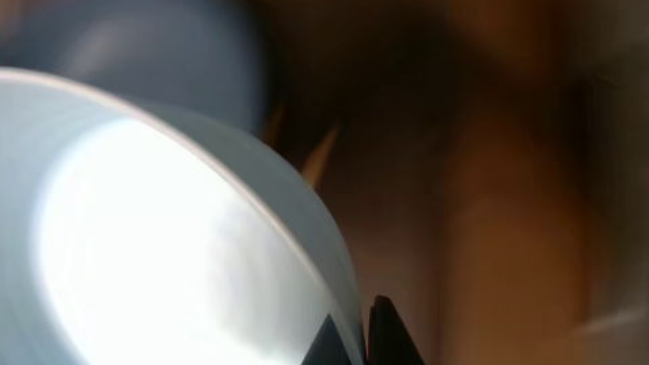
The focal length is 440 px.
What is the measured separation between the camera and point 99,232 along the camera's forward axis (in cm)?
13.5

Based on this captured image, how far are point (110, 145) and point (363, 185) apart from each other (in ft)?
0.565

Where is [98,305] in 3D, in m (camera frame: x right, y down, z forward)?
(-0.069, 0.038, 0.140)

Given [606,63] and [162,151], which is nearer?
[162,151]

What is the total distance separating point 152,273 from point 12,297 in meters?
0.042

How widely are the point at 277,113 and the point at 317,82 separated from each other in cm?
3.3

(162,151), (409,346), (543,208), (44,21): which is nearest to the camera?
(409,346)

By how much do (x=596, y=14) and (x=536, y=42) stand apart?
0.137ft

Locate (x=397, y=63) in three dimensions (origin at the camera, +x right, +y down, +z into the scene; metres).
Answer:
(0.048, -0.079, 0.288)

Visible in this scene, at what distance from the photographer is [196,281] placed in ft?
0.435

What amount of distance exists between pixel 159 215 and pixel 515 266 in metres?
0.208

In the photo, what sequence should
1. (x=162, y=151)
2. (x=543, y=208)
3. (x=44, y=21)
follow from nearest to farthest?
(x=162, y=151) → (x=543, y=208) → (x=44, y=21)

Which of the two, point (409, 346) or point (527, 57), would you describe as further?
point (527, 57)

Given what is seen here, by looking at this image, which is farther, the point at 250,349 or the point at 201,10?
the point at 201,10

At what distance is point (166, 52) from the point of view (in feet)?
1.016

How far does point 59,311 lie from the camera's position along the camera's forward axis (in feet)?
0.464

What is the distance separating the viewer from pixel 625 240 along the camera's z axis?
24.4cm

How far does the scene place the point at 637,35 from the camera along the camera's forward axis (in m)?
0.258

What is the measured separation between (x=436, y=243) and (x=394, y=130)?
2.97 inches

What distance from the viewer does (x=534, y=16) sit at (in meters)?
0.277

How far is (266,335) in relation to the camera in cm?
12.9

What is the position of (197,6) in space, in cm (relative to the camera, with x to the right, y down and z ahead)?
(-8.9, -12.5, 31.4)

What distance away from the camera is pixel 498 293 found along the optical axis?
0.255 m
